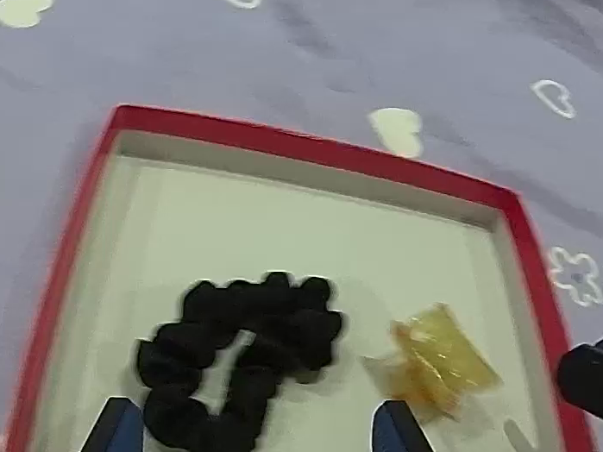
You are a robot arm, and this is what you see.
How wide must the gripper open to fit around the black scrunchie? (in meters) About 0.046 meters.
Where along the depth axis is the black scrunchie, counting from the camera? (in meters) It's roughly 0.185 meters from the lens.
